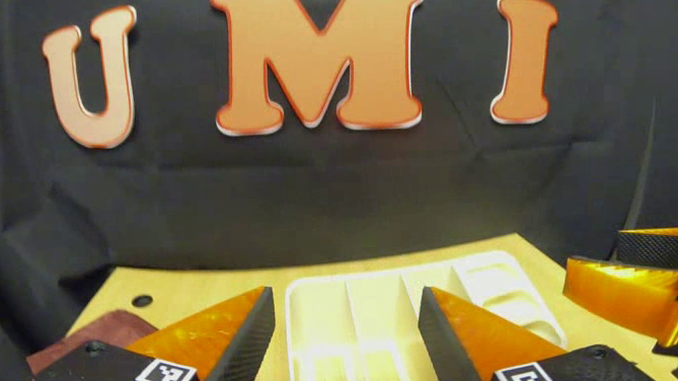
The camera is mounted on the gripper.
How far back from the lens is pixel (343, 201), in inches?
27.0 inches

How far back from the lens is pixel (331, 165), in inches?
25.0 inches

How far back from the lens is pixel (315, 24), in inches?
19.3 inches

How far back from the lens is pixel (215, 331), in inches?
4.4 inches

